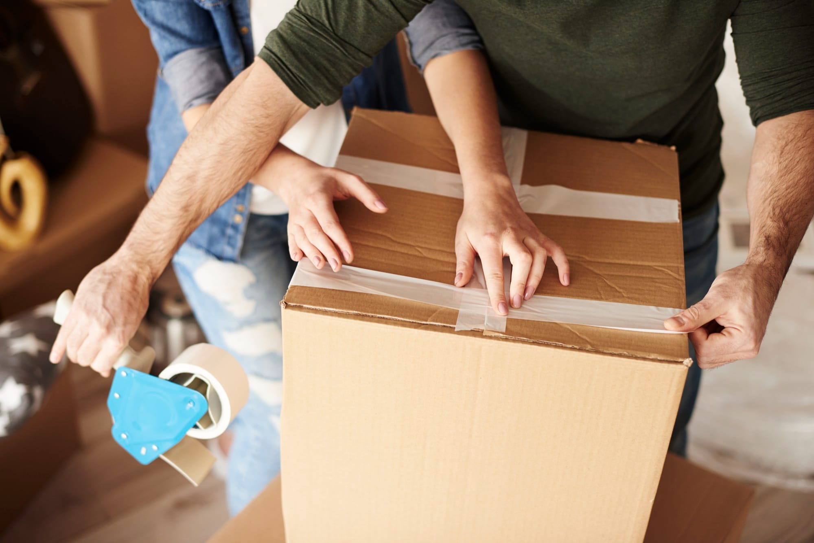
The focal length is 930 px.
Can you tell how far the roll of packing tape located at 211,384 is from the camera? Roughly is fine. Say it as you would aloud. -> One thousand seven millimetres
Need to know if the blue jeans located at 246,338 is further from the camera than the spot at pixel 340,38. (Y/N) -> Y
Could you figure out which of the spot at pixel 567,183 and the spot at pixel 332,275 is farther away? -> The spot at pixel 567,183
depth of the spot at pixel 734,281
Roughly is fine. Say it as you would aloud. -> One thousand three millimetres
